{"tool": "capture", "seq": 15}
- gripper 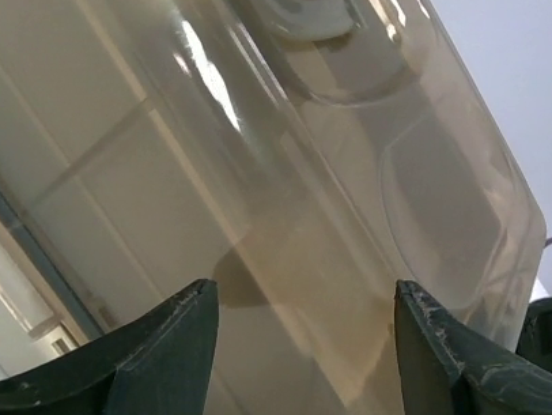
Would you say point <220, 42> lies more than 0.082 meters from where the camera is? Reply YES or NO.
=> YES
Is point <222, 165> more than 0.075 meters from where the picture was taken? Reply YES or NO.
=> YES
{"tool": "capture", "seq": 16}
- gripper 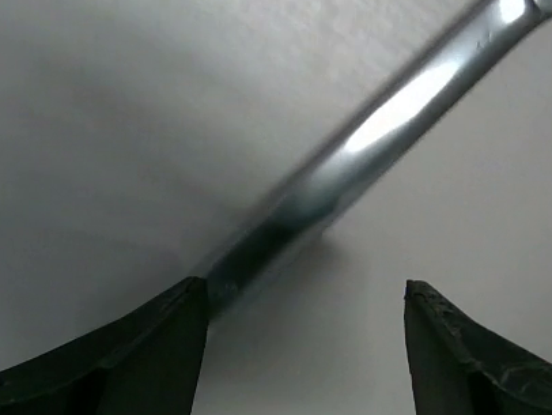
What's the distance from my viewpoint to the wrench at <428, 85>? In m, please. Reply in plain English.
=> Looks like 0.165 meters.
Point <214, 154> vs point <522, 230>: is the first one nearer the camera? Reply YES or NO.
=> YES
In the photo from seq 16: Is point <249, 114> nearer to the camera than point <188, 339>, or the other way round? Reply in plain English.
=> Point <188, 339> is closer to the camera.
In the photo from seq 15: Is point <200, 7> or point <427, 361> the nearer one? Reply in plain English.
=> That would be point <427, 361>.
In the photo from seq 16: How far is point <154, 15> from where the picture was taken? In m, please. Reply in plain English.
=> Roughly 0.150 meters.
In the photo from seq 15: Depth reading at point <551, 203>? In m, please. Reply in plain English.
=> About 0.730 meters.
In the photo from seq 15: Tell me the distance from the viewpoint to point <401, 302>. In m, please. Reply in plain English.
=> Around 0.124 meters.
